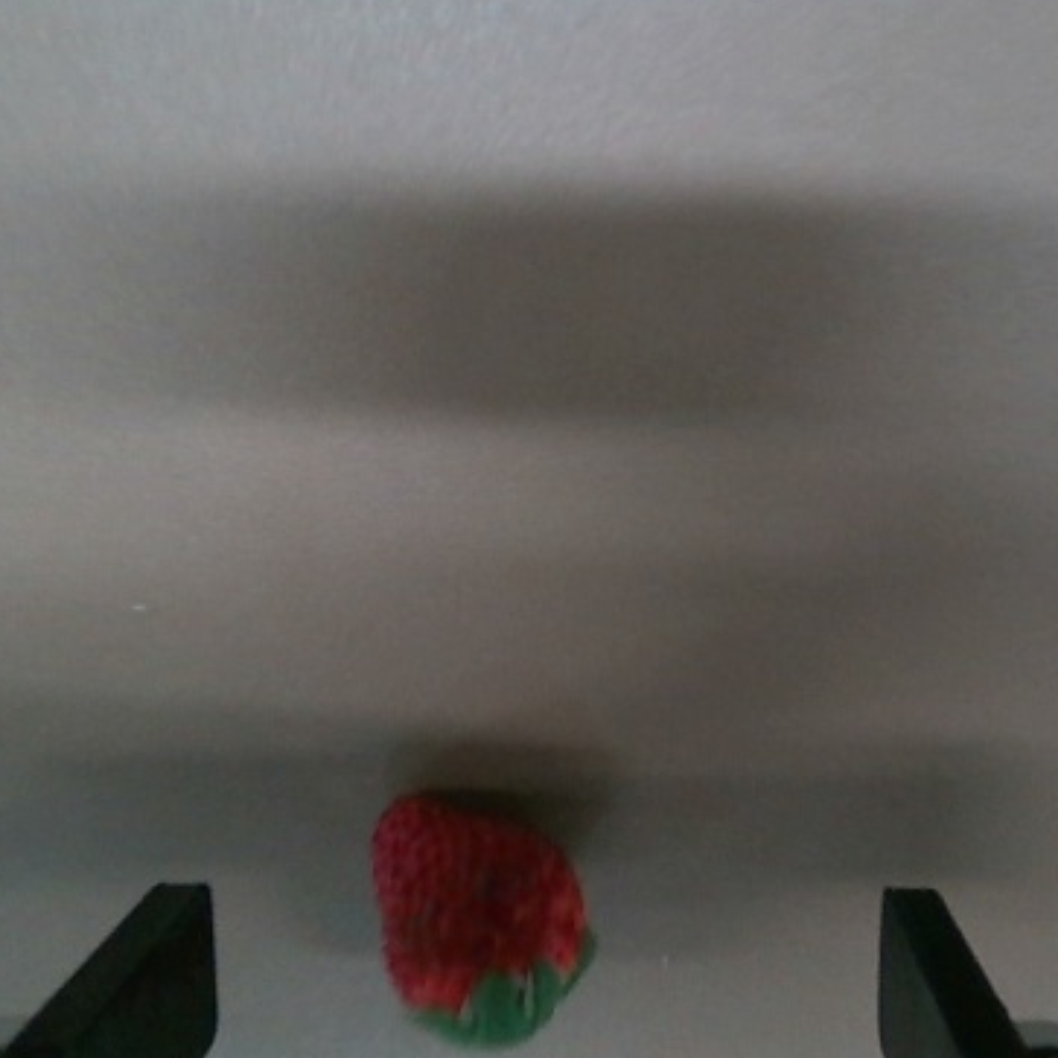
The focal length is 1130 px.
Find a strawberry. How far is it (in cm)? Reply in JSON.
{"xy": [479, 896], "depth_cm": 16.5}
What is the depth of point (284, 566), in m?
0.16
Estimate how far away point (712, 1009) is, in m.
0.20
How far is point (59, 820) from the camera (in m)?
0.18
